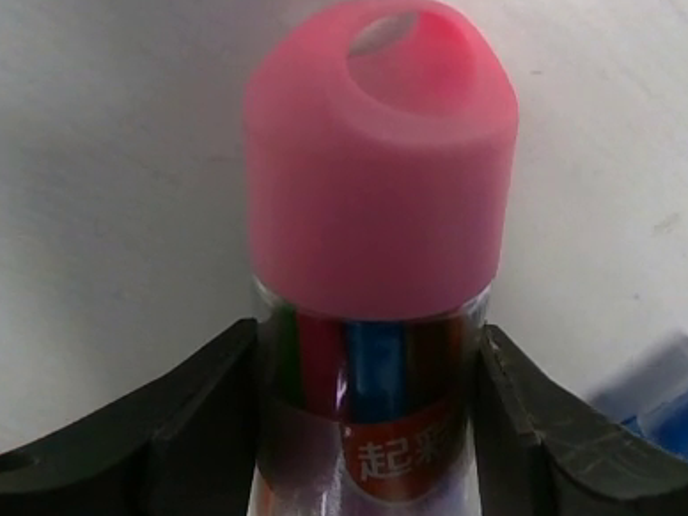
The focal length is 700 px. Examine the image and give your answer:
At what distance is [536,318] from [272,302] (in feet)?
0.233

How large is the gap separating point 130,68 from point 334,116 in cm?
4.2

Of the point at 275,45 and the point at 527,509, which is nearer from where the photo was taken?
the point at 527,509

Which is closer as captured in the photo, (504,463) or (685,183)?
(504,463)

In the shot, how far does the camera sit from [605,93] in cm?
13.4

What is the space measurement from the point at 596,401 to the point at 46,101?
0.148 metres

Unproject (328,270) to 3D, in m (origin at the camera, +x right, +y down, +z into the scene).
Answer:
(-0.002, 0.002, 0.114)

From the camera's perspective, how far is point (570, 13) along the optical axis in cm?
12.5

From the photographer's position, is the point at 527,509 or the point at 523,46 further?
the point at 523,46

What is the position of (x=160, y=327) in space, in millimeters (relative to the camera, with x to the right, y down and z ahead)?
(-40, 15, 155)

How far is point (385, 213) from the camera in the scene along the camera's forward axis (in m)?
0.108

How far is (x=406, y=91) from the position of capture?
0.111m

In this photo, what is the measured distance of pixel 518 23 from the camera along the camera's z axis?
12.6 centimetres

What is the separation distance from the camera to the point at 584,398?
0.591 feet

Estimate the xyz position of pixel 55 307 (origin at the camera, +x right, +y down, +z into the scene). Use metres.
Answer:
(-0.060, 0.010, 0.150)

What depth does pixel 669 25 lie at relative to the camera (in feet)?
0.420

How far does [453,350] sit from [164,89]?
7.0 cm

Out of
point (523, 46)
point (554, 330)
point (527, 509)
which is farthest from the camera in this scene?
point (554, 330)

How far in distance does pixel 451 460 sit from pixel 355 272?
0.047 metres

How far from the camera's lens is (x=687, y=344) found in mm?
174

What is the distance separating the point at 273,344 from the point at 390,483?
0.111 feet

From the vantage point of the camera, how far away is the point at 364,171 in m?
0.106

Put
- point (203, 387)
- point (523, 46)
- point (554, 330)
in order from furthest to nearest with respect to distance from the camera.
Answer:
point (554, 330) > point (523, 46) > point (203, 387)
